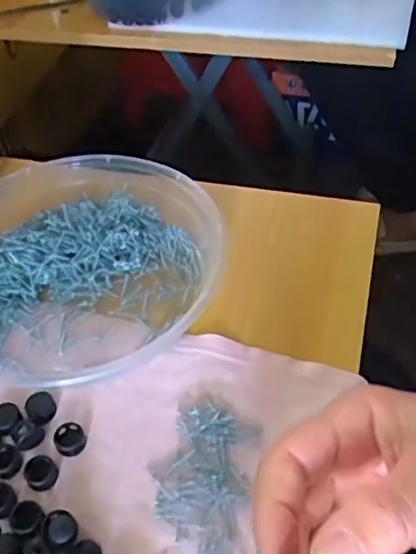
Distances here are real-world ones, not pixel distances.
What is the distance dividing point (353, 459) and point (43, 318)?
0.240m

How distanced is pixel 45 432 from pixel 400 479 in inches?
8.35

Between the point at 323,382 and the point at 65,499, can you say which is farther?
the point at 323,382

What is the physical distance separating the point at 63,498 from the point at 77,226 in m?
0.185

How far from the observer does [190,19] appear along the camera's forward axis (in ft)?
2.503

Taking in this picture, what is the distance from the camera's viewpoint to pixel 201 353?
0.380 m

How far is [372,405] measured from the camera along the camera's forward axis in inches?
9.34

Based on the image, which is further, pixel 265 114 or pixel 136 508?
pixel 265 114

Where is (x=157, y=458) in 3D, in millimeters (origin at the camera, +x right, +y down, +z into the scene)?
(-29, 101, 343)

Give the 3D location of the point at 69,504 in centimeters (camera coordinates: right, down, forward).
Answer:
(-7.4, 12.1, 32.7)

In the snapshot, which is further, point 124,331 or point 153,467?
point 124,331

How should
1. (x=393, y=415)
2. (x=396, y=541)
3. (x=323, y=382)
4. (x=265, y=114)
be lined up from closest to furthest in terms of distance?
1. (x=396, y=541)
2. (x=393, y=415)
3. (x=323, y=382)
4. (x=265, y=114)

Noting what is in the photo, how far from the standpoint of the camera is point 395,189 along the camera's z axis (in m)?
1.132

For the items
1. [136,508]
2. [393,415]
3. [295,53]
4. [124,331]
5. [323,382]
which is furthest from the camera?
[295,53]

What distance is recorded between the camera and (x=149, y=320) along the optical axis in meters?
0.404

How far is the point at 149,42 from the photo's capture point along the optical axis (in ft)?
2.514

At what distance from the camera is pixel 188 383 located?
1.219ft

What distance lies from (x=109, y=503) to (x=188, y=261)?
0.175 meters

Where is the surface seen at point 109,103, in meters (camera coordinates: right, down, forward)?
(-0.205, -0.362, 1.254)

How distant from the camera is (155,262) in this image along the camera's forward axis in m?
0.432

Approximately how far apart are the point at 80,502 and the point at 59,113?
1077 millimetres

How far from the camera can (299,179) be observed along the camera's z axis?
1.244m

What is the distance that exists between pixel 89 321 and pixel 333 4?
0.584 metres
